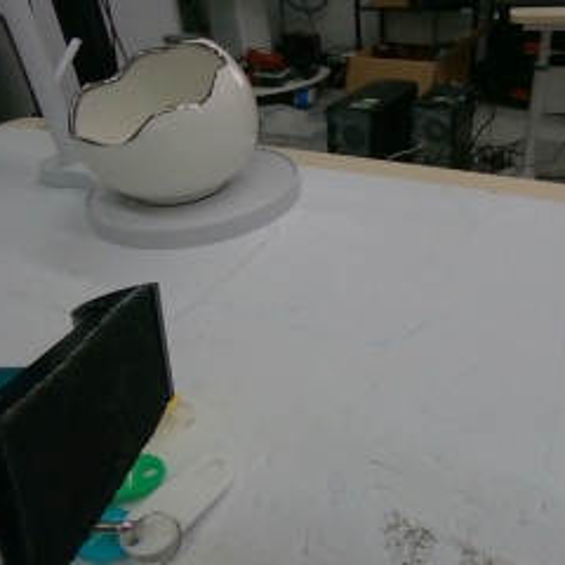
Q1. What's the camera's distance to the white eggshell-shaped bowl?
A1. roughly 32.1 centimeters

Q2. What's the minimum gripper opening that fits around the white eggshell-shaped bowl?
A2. roughly 12.5 centimeters

